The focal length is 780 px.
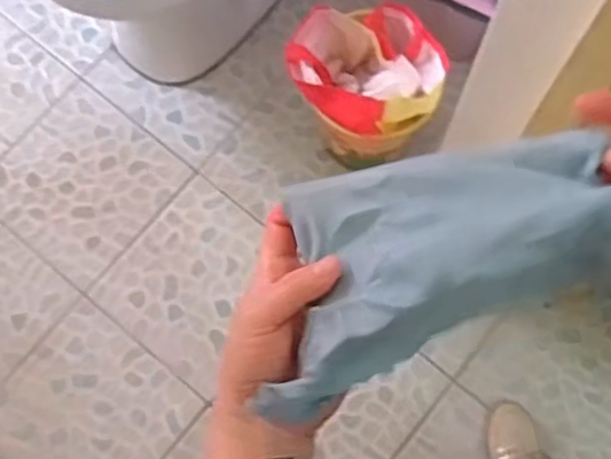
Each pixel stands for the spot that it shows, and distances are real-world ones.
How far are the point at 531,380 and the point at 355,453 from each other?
1.094ft

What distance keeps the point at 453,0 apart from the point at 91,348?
0.869 meters

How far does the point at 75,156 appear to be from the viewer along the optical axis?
4.921ft

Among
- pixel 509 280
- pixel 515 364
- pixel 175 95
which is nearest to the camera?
pixel 509 280

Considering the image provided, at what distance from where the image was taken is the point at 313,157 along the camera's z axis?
4.691 feet

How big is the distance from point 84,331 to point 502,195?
115.6 cm

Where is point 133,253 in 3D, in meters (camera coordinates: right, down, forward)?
(-0.314, 0.043, 1.430)

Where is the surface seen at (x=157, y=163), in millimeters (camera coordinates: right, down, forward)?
(-281, -125, 1485)

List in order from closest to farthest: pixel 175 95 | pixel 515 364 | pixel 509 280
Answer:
pixel 509 280, pixel 515 364, pixel 175 95

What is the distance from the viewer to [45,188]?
147.9 cm

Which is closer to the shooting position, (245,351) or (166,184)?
(245,351)

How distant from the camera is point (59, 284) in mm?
1430

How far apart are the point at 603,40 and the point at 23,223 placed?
116.7cm

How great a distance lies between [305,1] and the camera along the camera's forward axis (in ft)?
5.066

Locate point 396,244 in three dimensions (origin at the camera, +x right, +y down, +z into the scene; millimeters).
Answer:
(46, 8, 394)

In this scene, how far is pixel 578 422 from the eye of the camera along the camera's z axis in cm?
131.9

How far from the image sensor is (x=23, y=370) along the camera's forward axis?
54.74 inches

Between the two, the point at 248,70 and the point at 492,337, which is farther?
the point at 248,70

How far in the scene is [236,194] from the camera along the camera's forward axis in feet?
4.786

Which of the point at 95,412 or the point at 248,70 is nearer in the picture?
the point at 95,412

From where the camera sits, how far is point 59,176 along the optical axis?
1488mm

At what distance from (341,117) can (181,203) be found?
1.293ft

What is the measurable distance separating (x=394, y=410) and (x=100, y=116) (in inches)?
31.00
